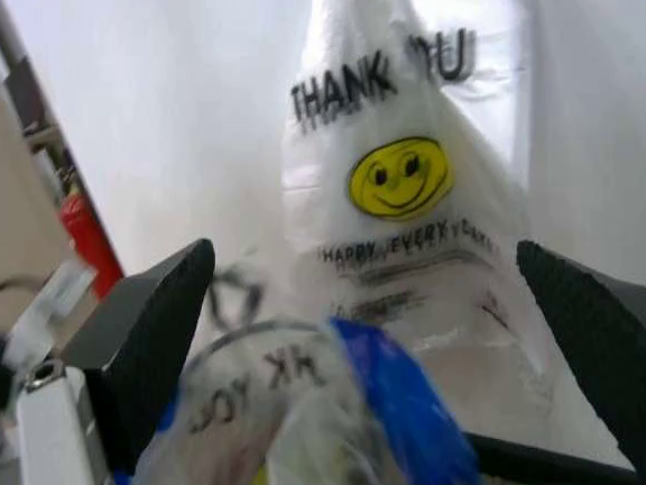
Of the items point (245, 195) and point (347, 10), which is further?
point (245, 195)

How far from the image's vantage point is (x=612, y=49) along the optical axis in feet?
0.881

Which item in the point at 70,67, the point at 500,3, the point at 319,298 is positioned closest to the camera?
the point at 500,3

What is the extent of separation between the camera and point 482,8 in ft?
0.901

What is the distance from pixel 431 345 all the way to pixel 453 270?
0.256ft

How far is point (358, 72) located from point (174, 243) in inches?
19.83

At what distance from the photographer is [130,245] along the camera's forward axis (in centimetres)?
82.8

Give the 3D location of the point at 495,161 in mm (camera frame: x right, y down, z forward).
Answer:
(130, -46, 272)

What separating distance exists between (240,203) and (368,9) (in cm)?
30.6

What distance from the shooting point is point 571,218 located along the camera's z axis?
0.318m

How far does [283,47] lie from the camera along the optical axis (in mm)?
425

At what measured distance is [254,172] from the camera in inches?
20.51

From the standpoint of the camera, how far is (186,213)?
0.653 m

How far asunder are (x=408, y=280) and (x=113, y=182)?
0.666m

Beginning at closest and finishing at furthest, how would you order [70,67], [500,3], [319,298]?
1. [500,3]
2. [319,298]
3. [70,67]

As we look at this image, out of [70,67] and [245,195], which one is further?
[70,67]

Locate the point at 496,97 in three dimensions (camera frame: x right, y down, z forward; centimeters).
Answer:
(12.9, -8.1, 26.8)

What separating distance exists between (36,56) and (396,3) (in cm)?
83.1

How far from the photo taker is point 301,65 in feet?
1.302

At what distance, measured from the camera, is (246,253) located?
59.2cm

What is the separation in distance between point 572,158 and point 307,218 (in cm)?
26.6

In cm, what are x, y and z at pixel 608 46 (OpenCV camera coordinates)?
(21.5, -11.0, 26.9)
